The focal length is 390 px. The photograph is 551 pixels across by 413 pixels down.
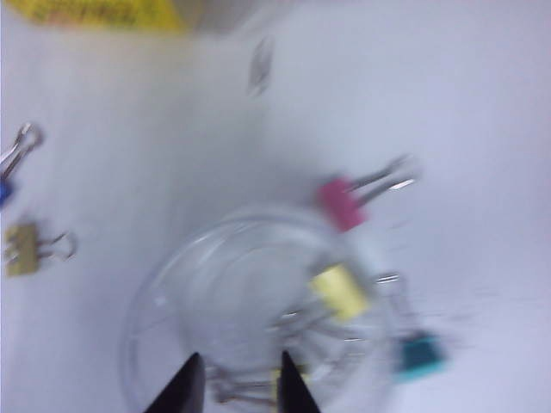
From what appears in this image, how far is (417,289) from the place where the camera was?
0.646ft

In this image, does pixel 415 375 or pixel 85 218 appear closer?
pixel 415 375

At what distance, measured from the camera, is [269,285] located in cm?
20.3

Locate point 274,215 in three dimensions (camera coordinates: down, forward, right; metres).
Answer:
(0.005, 0.205, -0.003)

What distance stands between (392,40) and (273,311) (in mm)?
155

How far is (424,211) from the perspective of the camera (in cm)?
19.9

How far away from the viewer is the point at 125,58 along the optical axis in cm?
21.8

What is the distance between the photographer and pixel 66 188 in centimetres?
21.5

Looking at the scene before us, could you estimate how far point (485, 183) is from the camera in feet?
0.648

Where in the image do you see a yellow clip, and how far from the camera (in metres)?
(342,293), 0.193 metres

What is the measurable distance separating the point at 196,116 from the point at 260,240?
75 mm

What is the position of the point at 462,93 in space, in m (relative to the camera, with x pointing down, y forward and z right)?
(-0.057, 0.201, 0.093)

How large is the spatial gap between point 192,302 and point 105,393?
6.5 centimetres

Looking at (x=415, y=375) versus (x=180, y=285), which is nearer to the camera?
(x=415, y=375)

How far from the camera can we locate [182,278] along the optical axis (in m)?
0.206

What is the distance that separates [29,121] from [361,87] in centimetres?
18.3

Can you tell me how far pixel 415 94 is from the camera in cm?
20.3

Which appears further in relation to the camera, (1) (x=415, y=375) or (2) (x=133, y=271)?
(2) (x=133, y=271)
